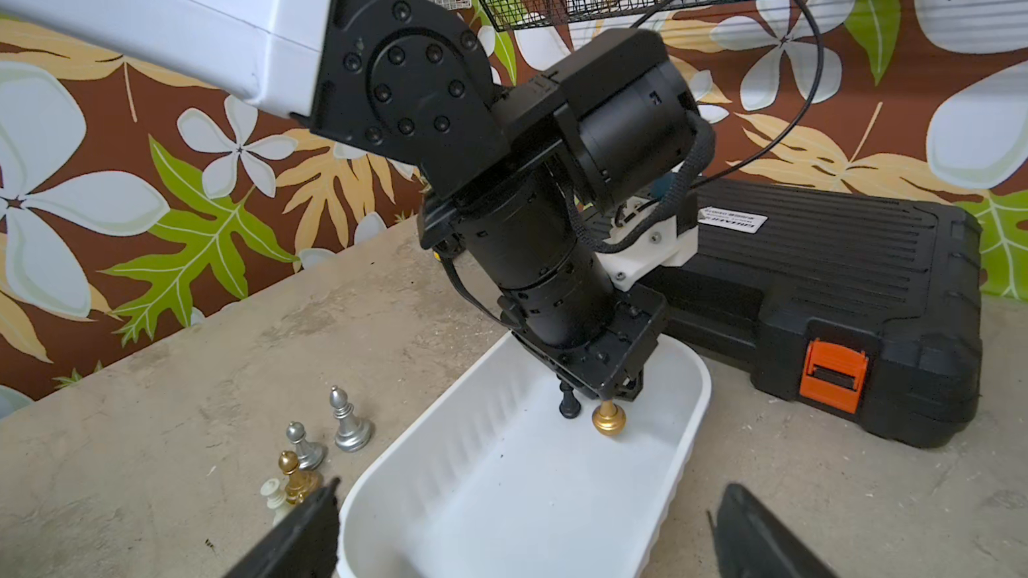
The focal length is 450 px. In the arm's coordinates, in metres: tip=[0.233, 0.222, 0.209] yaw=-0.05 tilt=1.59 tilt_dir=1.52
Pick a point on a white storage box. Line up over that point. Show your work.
White storage box: pixel (511, 521)
Spot straight below the gripper: below the image
Error right in the image ≈ -0.035 m
Error up in the image ≈ 0.138 m
Image right, in the arm's axes = (cos(yaw), sin(yaw)) = (cos(-0.05), sin(-0.05)) = (0.999, -0.050)
Image up, in the arm's axes = (-sin(yaw), cos(yaw)) = (0.050, 0.999)
Move = error right × image right + error up × image up = -0.035 × (0.999, -0.050) + 0.138 × (0.050, 0.999) = (-0.028, 0.140) m
Target = tip + move = (0.233, 0.222) + (-0.028, 0.140) = (0.205, 0.362) m
Length of the move = √((-0.028)² + 0.140²) = 0.143 m
Lined up before the move (within 0.02 m)? 0.143 ≥ 0.02, so no
